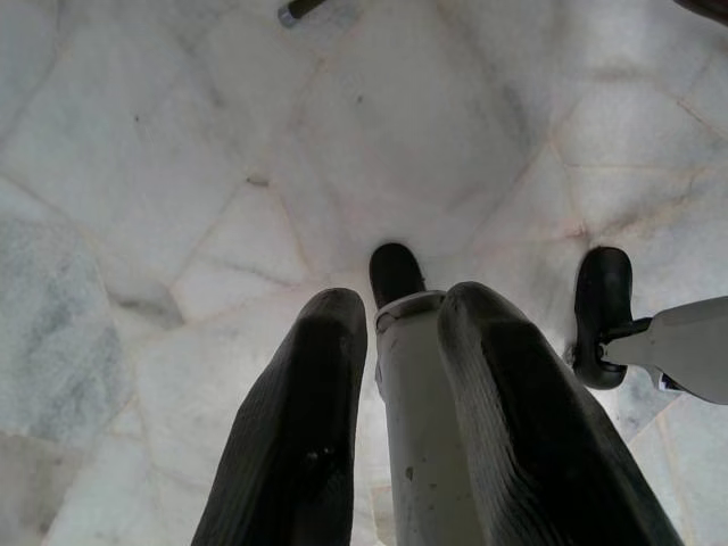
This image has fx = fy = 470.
closest between the point at (263, 238) and the point at (666, 329):
point at (666, 329)
d(the point at (107, 501), the point at (666, 329)) (cm):
77.8
3D dist the point at (56, 486) to the point at (32, 339) (cm):
22.3
distance camera to the point at (56, 486) (cm):
69.0
measured distance the point at (79, 372) to the point at (263, 238) (cm):
33.9
depth reading for the point at (32, 339) (cm):
67.6
